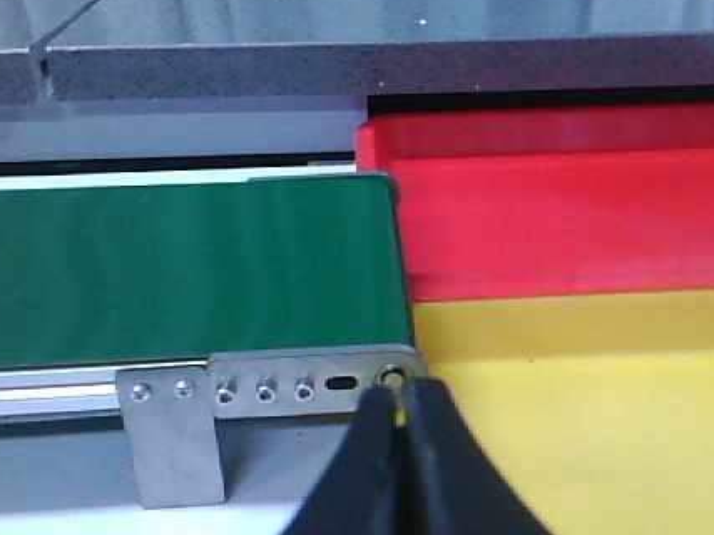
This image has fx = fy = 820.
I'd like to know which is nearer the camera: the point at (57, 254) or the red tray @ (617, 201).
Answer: Pretty sure it's the point at (57, 254).
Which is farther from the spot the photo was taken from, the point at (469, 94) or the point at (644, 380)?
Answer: The point at (469, 94) is the more distant one.
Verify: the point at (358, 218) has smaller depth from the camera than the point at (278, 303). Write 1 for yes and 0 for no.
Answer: 0
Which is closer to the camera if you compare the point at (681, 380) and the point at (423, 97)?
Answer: The point at (681, 380) sits closer.
